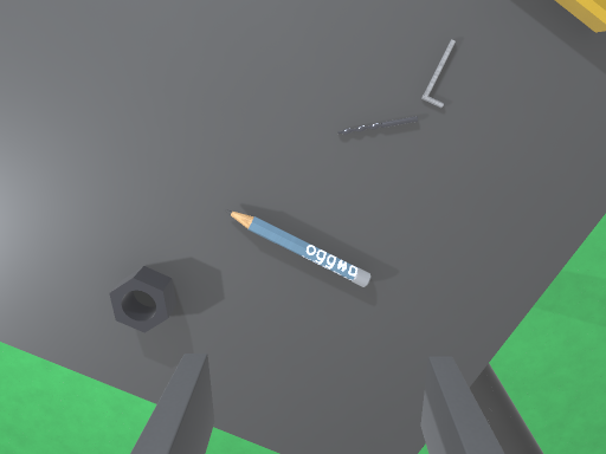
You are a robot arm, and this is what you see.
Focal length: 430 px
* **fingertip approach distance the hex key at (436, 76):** 188 mm
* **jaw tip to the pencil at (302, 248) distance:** 182 mm
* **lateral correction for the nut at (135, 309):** Left
